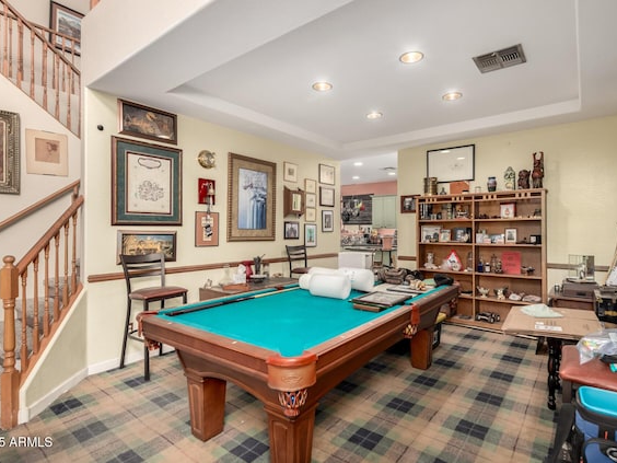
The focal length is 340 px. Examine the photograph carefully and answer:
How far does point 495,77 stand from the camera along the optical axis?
10.1ft

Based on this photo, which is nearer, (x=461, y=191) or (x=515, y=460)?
(x=515, y=460)

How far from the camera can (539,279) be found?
13.8 feet

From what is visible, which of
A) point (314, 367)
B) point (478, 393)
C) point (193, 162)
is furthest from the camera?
point (193, 162)

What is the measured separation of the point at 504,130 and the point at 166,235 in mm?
4401

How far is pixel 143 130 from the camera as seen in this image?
357cm

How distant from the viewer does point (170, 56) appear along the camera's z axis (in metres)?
2.54

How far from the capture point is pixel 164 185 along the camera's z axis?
3729 millimetres

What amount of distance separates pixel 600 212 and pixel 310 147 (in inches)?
153

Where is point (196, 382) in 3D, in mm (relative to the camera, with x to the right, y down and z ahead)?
(-667, 904, 2081)

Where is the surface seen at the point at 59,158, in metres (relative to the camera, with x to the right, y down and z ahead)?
(-2.64, -0.78, 3.78)

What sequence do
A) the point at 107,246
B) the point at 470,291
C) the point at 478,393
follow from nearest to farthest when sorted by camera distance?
1. the point at 478,393
2. the point at 107,246
3. the point at 470,291

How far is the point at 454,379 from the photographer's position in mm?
2930

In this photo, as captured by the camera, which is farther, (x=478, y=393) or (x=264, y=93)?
(x=264, y=93)

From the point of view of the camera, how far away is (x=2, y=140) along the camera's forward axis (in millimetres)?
3368

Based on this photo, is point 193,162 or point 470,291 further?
point 470,291

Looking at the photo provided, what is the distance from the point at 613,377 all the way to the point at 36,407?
3582mm

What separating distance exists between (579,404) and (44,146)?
4.70 metres

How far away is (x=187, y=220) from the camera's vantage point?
13.0 ft

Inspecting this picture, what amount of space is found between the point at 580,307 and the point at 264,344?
3469mm

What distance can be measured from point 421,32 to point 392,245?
6.30m

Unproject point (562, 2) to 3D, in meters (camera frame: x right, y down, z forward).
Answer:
(1.58, -1.42, 2.05)

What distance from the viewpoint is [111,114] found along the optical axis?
3343 mm
